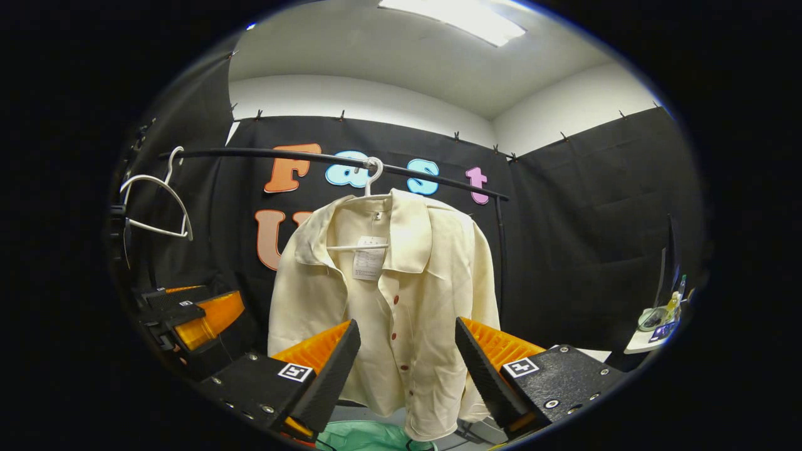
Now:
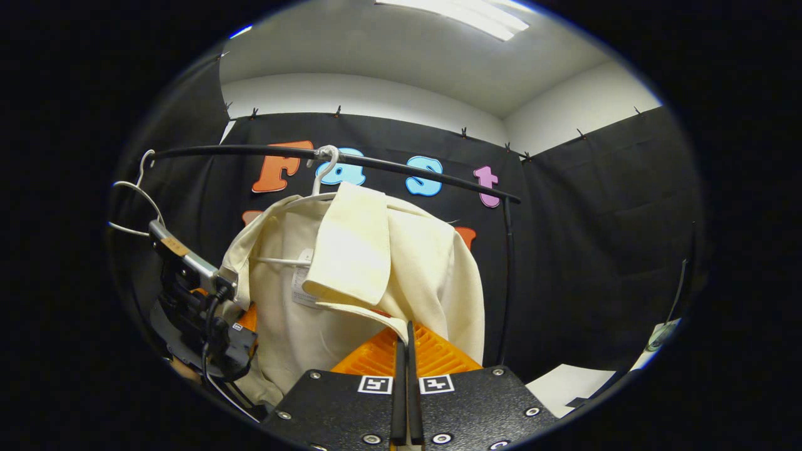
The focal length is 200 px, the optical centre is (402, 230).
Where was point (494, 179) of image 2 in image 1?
[483, 179]
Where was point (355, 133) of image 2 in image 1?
[359, 137]
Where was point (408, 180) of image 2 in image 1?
[409, 181]
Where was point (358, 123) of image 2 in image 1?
[361, 127]
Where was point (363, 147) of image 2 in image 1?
[368, 151]
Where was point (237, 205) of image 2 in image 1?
[248, 204]
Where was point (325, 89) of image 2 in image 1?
[323, 91]
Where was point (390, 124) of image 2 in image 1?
[390, 129]
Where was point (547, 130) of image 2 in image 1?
[532, 132]
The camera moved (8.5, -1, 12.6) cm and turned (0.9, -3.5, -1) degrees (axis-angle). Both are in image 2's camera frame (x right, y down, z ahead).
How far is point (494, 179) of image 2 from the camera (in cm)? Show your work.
In image 1: (483, 179)
Lens distortion: too large to triangulate
Estimated depth ≈ 123.1 cm
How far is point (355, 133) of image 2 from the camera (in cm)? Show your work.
In image 1: (359, 137)
Lens distortion: too large to triangulate
Estimated depth ≈ 102.3 cm
